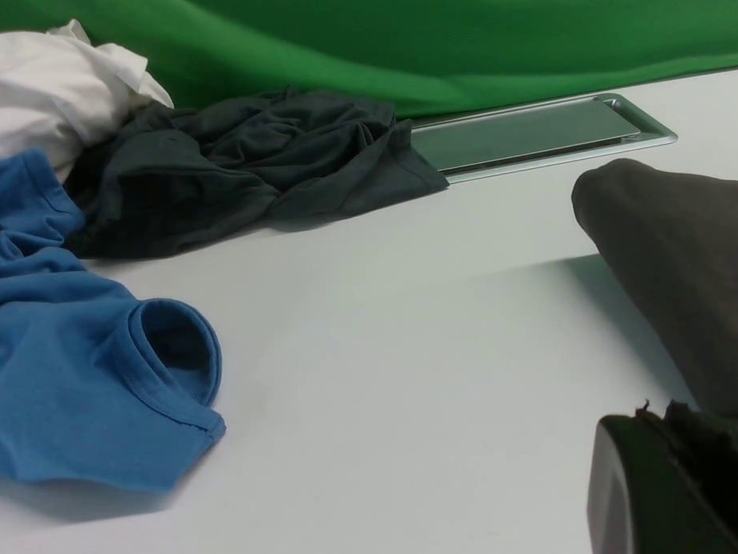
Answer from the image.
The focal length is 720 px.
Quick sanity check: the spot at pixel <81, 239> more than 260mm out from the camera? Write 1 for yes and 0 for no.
1
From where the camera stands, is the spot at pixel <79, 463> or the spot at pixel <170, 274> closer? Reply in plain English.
Going with the spot at pixel <79, 463>.
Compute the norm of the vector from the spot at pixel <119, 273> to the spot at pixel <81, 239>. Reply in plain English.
It's about 35mm.
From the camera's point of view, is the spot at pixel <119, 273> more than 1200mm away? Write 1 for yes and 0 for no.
0
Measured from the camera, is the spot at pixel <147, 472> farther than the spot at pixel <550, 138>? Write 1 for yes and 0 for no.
0
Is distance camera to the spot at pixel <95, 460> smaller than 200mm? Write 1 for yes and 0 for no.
0
